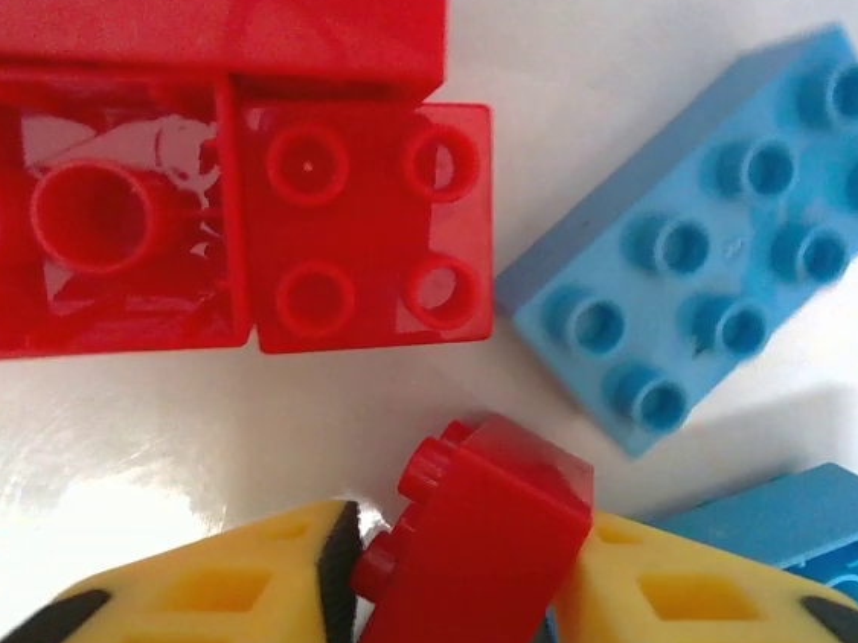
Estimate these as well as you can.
The arm must reach the red four-stud brick at (364,227), starting from the light blue eight-stud brick at (723,235); which direction across the image is that, left or right? Answer: Left.
If a zoomed-in crop is centered on the red four-stud brick at (364,227) and I want it on the light blue eight-stud brick at (723,235) instead, which way do I slide the crop, left or right? Answer: Right.
